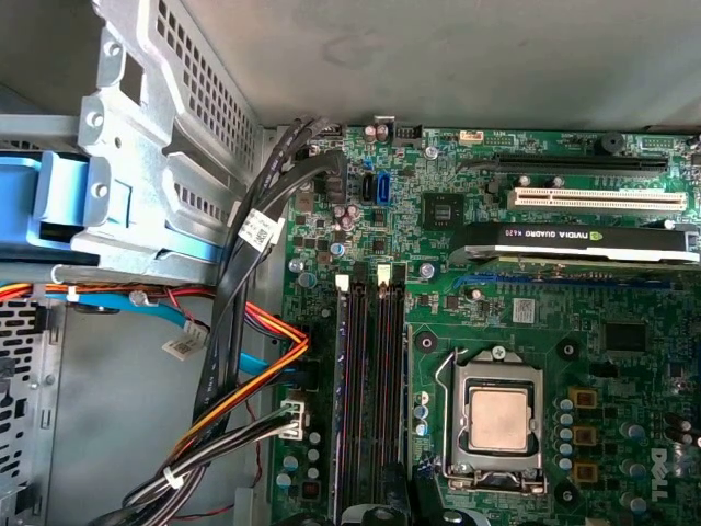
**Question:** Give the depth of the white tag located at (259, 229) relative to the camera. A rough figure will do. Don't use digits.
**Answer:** seventeen centimetres

